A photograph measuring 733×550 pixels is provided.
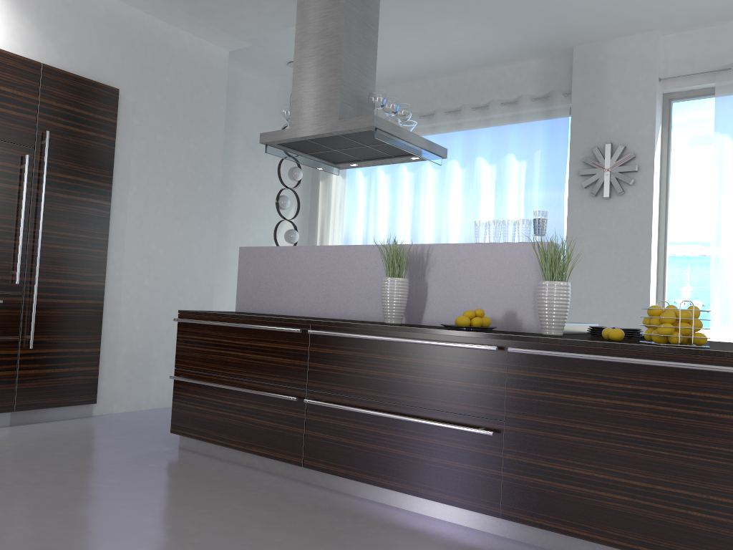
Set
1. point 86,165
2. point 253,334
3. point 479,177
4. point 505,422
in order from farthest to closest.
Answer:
point 479,177 > point 86,165 > point 253,334 > point 505,422

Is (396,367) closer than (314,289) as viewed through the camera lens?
Yes

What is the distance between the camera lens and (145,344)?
5.16 m

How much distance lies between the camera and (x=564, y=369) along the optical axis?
2523mm

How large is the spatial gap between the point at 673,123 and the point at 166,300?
4.73 metres

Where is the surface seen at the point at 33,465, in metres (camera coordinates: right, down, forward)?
(-1.78, 1.01, 3.39)

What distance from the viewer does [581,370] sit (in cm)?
248

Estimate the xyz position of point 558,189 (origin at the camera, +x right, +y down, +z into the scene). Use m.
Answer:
(1.84, -0.82, 6.08)

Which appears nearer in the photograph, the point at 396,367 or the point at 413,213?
the point at 396,367

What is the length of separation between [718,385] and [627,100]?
13.6 ft

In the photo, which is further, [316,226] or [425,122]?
[316,226]

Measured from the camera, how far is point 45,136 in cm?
442

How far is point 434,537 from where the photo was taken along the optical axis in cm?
263

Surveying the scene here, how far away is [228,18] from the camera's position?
515 cm

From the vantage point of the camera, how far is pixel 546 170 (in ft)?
20.2

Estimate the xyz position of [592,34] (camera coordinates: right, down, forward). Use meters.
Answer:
(2.04, -2.18, 5.74)

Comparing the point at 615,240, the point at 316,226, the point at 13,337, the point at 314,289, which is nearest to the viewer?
the point at 314,289

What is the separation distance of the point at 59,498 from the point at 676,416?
2616mm

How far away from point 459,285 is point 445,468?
980 millimetres

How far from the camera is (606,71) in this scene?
5830 millimetres

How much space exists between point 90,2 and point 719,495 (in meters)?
5.01

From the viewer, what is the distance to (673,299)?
18.5 feet

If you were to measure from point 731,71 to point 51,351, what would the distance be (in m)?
5.77
